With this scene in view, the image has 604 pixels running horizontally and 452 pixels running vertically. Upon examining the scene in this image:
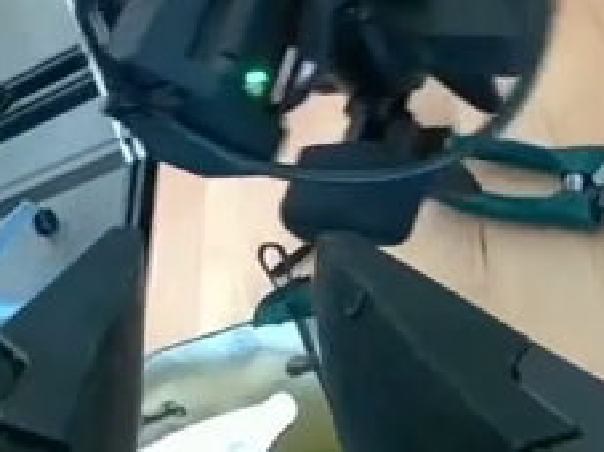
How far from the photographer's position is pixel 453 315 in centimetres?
8.5

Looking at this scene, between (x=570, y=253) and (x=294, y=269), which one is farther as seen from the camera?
(x=294, y=269)

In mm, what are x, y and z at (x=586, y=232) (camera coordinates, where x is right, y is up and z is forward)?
(142, -1, 472)

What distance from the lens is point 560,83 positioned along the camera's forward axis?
53.2cm

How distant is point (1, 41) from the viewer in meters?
2.907

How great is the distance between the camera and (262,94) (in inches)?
12.00

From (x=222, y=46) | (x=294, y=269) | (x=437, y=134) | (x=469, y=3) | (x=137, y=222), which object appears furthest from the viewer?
(x=137, y=222)

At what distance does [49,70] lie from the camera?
0.811 meters

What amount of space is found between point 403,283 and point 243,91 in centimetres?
21.4

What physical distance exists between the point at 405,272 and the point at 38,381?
0.043 meters

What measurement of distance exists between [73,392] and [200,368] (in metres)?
0.290

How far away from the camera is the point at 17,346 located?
0.071 metres

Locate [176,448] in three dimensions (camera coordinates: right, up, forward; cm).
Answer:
(-4.7, -8.0, 32.1)

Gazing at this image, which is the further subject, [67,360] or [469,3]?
[469,3]

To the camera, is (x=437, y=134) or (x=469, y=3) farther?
(x=437, y=134)

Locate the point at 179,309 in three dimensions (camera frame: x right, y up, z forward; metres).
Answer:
(-0.083, -0.055, 0.579)

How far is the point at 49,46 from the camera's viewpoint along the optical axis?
270.1 cm

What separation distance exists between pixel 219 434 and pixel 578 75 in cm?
32.5

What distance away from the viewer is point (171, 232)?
2.047 feet

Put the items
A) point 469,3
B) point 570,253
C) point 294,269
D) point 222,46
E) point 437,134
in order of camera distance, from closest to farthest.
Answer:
point 222,46, point 469,3, point 437,134, point 570,253, point 294,269

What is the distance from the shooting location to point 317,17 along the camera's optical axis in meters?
0.333

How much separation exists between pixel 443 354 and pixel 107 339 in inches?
1.12

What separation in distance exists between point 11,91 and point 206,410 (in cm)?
57.7
